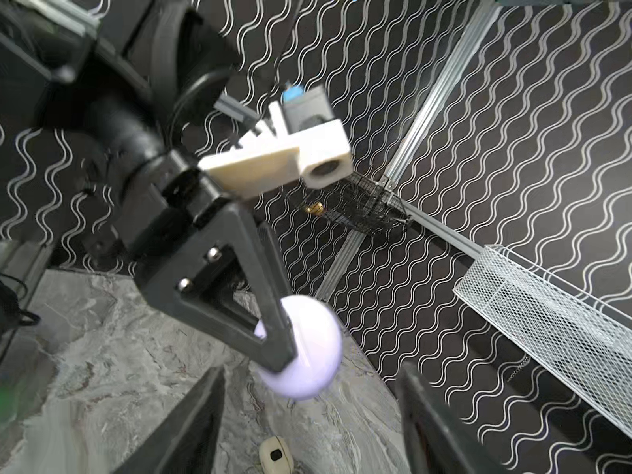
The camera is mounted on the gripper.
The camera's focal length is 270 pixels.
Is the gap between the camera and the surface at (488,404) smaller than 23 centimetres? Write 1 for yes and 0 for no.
0
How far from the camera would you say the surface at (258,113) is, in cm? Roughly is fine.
56 centimetres from the camera.
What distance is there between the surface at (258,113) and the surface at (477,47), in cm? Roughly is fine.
About 66 centimetres, straight-line.
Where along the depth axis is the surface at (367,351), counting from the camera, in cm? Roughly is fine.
Depth: 80 centimetres.
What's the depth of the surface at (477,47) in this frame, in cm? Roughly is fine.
That's 74 centimetres.
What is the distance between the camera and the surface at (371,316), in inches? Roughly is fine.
That's 33 inches.
